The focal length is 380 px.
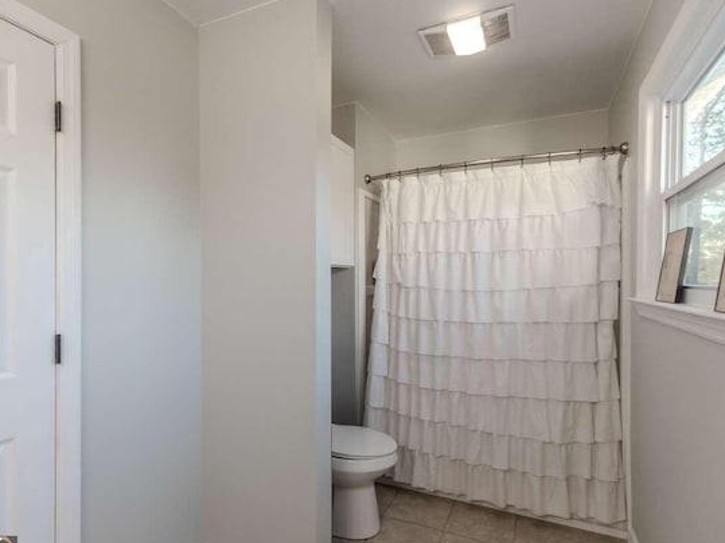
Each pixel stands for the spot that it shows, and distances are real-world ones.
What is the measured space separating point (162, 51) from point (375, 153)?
1492mm

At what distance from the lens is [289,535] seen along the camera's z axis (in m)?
1.55

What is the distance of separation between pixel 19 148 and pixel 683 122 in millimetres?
2313

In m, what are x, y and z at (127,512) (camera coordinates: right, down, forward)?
(-0.88, 0.91, 1.41)

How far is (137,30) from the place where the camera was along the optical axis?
1480 mm

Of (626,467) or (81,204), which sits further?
(626,467)

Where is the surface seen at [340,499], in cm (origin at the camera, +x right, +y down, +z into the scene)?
(-11, 117, 194)

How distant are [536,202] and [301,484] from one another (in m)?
1.80

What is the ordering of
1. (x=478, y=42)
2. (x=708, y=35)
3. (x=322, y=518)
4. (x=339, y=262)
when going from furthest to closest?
(x=339, y=262), (x=478, y=42), (x=322, y=518), (x=708, y=35)

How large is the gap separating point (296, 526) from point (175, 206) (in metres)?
1.43

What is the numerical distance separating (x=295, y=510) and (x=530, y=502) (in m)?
1.34

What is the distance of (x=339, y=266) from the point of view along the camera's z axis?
2323 mm

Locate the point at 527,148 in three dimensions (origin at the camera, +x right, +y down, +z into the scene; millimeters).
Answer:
(1172, -871, 2716)

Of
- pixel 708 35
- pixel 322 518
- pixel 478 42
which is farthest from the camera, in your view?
pixel 478 42

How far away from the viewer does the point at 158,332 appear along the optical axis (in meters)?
1.55

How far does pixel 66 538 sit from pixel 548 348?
2.17 m

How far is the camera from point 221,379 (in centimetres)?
169

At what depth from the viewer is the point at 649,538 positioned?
1553mm

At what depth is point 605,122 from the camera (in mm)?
2519

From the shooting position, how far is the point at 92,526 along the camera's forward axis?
1303 mm

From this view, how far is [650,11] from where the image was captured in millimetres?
1599

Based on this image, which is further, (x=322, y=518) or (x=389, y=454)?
(x=389, y=454)

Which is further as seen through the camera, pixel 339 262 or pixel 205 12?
pixel 339 262
